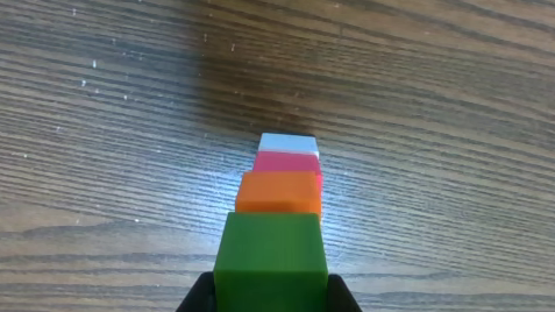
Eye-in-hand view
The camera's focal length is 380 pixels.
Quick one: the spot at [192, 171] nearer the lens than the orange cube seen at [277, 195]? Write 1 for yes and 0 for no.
0
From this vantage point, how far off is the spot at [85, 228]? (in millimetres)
201
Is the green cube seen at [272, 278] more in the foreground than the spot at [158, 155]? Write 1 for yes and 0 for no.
1
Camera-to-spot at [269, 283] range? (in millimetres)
84
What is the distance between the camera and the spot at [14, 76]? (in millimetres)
179
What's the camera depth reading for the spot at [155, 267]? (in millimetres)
207
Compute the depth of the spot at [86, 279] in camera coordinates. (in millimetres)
210
